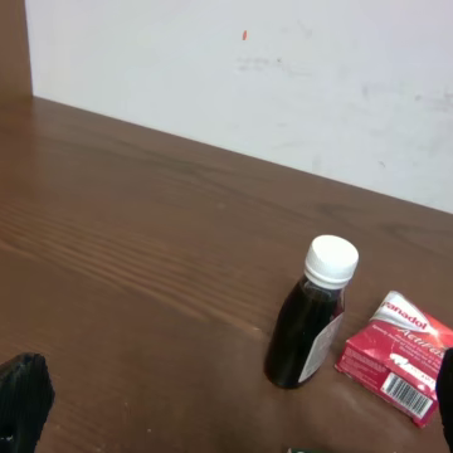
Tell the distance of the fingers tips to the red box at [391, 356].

23 cm

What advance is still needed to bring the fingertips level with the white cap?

13 cm

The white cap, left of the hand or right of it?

right

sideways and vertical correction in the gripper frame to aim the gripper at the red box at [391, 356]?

right by 11 cm; down by 13 cm

